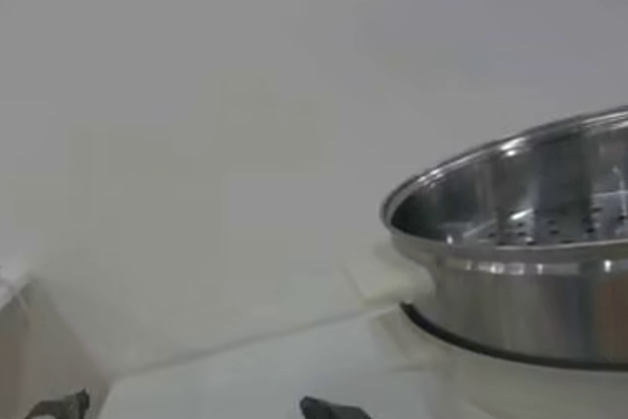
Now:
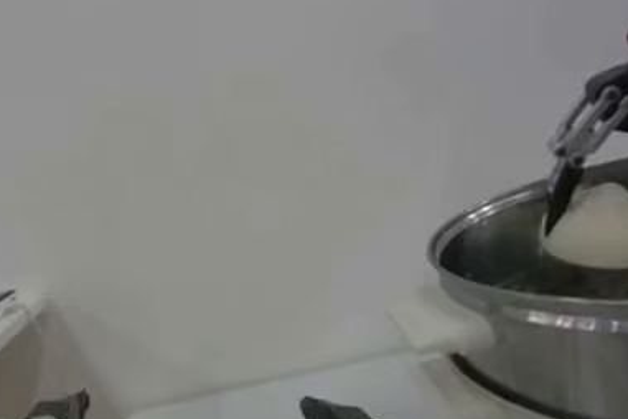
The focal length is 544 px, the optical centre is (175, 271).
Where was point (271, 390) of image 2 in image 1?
[249, 352]
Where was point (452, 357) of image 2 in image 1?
[403, 307]
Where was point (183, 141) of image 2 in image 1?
[156, 114]
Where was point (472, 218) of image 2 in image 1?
[422, 181]
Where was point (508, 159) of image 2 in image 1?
[468, 122]
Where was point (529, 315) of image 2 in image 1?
[467, 264]
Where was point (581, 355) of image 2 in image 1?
[509, 297]
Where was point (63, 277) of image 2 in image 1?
[45, 252]
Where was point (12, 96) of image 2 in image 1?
out of view
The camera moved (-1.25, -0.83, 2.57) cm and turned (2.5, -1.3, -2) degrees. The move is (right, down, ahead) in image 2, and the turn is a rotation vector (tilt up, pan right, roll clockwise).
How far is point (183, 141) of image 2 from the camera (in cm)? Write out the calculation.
Match in image 1: (156, 114)
Lens distortion: small
With the camera's turn undone = (156, 114) rotated by (-2.5, 1.3, 2) degrees = (174, 139)
Disparity in x = 174 − 183 = -9 px, too small to triangulate
Estimated depth ≈ 68.8 cm
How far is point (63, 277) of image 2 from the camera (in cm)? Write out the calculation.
Match in image 1: (45, 252)
Lens distortion: small
With the camera's turn undone = (45, 252) rotated by (-2.5, 1.3, 2) degrees = (58, 271)
Disparity in y = 271 − 277 = -6 px, too small to triangulate
Estimated depth ≈ 76.6 cm
